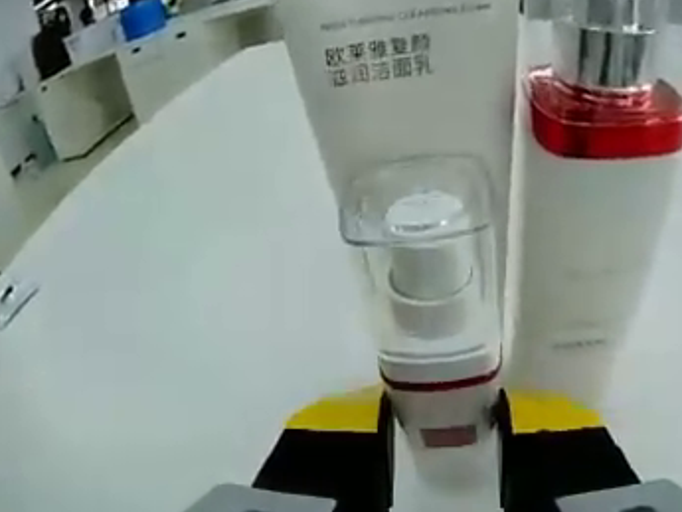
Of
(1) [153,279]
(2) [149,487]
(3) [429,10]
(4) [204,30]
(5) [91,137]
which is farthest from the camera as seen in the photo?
(5) [91,137]

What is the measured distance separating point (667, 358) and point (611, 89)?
0.141 meters

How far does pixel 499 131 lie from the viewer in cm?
8.2

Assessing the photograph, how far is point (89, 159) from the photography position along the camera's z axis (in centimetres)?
285.6

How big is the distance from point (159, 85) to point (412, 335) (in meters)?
2.840

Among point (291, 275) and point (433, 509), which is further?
point (291, 275)

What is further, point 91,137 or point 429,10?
point 91,137

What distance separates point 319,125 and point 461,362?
0.196 ft

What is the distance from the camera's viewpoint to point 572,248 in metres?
0.090

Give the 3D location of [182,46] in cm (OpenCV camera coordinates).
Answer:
(-103.9, -120.8, 220.4)

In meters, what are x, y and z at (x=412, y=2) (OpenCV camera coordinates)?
(0.011, -0.047, 0.067)

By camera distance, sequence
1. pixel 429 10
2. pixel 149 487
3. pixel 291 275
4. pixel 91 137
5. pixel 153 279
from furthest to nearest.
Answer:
pixel 91 137 > pixel 153 279 > pixel 291 275 > pixel 149 487 > pixel 429 10

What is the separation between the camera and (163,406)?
194 millimetres

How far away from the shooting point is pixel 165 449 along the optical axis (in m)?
0.175

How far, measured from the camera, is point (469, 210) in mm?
78

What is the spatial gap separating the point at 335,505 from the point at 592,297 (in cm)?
8.4

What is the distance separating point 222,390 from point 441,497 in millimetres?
114

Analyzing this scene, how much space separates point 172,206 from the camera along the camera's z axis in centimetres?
34.9

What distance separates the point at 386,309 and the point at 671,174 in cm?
7.3

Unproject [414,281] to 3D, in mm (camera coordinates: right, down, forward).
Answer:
(14, 5, 81)

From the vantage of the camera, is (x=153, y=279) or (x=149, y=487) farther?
(x=153, y=279)

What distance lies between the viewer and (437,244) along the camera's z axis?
0.249 feet

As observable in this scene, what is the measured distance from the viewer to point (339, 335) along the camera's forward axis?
0.206 meters
